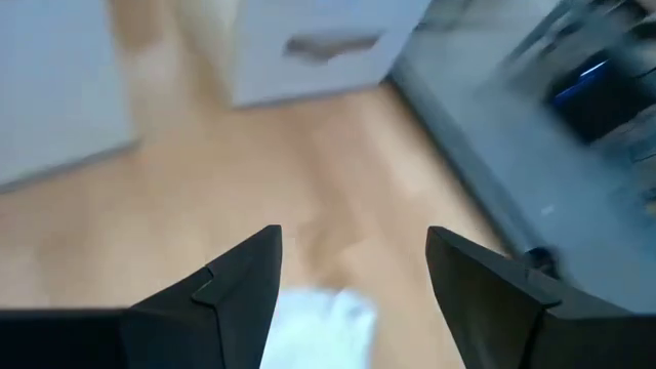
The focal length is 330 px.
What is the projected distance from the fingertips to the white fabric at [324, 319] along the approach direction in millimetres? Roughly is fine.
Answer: 189 millimetres.
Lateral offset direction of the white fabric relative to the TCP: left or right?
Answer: Left, I think.
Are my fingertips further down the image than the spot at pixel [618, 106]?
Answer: Yes.
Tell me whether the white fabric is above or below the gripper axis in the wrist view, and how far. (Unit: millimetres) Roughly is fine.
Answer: About 209 millimetres down.
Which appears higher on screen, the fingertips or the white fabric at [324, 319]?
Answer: In the picture, the fingertips appear higher than the white fabric at [324, 319].
